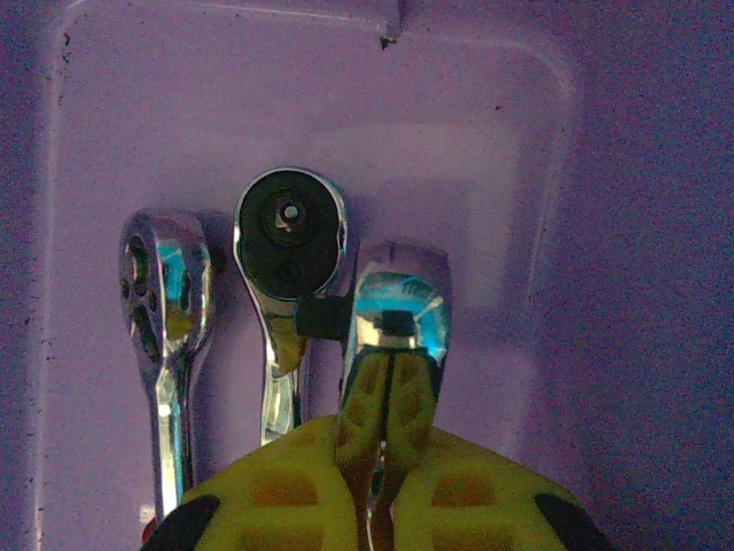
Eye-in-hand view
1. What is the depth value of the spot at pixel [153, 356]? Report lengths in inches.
about 4.2 inches
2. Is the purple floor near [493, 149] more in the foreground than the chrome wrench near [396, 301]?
no
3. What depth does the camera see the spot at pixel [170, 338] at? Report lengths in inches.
about 4.1 inches
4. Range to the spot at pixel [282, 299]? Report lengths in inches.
about 4.1 inches
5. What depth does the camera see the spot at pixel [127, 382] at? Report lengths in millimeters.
about 129 millimeters
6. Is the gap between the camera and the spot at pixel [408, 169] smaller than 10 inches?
yes
